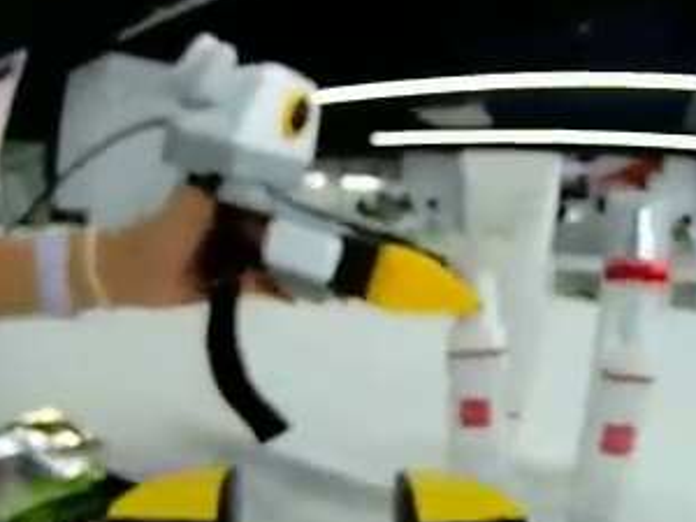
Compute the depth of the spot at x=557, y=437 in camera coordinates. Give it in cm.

It's 37.1 centimeters away.

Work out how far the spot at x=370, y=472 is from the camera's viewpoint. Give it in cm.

The spot at x=370, y=472 sits about 30.1 centimeters away.

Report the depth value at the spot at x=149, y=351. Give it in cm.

It's roughly 51.2 centimeters from the lens.

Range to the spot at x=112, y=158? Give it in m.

4.028 meters, roughly.

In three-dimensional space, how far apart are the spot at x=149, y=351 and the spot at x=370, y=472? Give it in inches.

It's about 12.5 inches.

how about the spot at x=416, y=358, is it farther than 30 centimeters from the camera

yes

